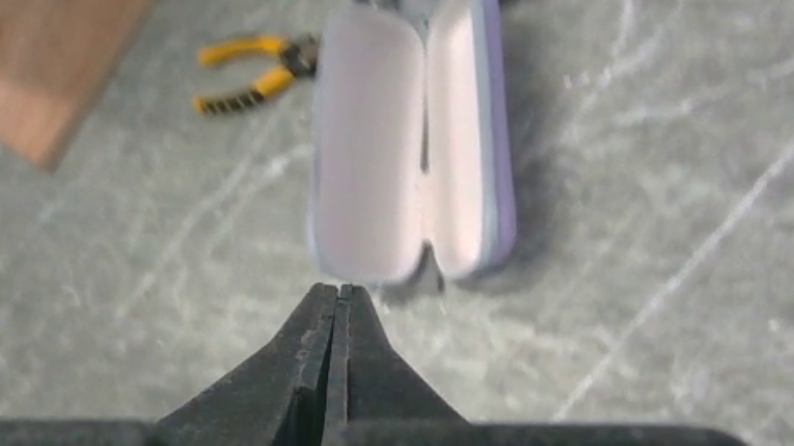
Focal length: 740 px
[request] Quick check: the case near (408, 159) wider than 21 centimeters?
(A) Yes
(B) No
[reply] (B) No
[request] What is the distance between the camera and the case near (408, 159)?
(A) 47 centimeters
(B) 99 centimeters
[reply] (A) 47 centimeters
